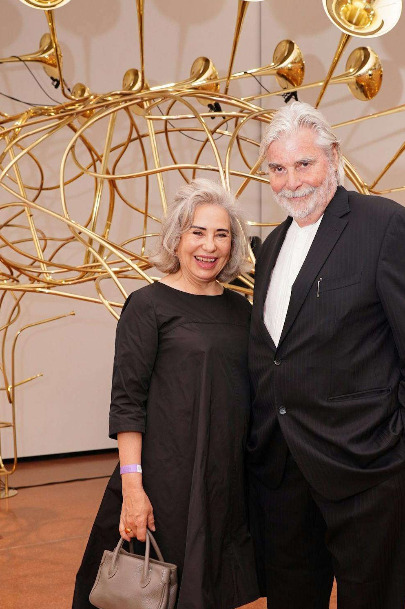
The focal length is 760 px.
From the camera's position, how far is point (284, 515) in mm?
2003

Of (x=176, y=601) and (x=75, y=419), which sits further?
(x=75, y=419)

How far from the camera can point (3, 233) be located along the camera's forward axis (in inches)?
295

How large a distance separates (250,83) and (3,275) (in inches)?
237

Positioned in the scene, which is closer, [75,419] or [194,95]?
[194,95]

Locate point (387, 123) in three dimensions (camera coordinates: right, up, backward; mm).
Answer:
(1765, 1714, -7421)

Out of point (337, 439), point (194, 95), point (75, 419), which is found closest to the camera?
point (337, 439)

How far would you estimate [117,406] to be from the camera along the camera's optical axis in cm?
196

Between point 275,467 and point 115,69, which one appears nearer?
point 275,467

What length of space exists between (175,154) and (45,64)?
3771mm

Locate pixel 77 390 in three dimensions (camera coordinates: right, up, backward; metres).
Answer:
(-1.29, -0.89, -7.86)

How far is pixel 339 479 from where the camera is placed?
1809 mm

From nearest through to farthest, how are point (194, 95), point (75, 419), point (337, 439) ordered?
1. point (337, 439)
2. point (194, 95)
3. point (75, 419)

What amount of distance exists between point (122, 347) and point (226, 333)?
0.90 feet

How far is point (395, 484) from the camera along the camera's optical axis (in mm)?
1835

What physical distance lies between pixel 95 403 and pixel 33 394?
2.18 feet

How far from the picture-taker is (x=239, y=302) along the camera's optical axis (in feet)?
7.07

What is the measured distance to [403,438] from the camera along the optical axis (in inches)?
70.5

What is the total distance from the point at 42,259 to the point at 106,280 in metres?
4.78

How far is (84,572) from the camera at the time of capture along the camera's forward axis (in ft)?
6.71

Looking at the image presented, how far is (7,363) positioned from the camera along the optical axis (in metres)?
7.41

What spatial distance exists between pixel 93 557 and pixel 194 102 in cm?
669

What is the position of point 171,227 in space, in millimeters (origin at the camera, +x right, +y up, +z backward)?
(-81, 200, -2038)
